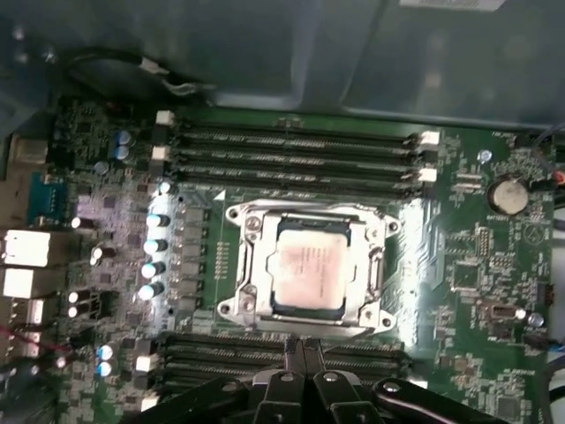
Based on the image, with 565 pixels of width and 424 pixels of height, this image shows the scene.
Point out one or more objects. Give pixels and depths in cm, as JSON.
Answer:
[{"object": "socket", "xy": [305, 269], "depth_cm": 20.0}]

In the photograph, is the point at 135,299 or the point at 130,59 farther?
the point at 135,299

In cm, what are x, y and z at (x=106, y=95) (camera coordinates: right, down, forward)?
(-10.1, -7.0, 20.0)

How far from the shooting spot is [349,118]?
210 mm

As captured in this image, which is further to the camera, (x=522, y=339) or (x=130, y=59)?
(x=522, y=339)

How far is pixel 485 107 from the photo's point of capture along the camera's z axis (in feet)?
0.61

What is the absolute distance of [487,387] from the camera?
0.20 metres

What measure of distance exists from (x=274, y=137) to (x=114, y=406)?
0.19 m

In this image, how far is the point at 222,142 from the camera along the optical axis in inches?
8.19

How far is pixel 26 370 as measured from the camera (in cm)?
19.8

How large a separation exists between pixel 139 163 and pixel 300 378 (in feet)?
0.53

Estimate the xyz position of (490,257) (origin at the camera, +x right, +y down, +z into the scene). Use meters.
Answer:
(0.125, 0.024, 0.208)

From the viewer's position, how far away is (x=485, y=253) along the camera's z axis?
20.8cm

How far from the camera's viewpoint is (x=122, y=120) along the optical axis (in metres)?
0.21

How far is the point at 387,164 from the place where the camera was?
208 mm

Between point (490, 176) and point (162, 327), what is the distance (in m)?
0.22

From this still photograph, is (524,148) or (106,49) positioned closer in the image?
(106,49)

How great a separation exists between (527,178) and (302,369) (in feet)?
0.60
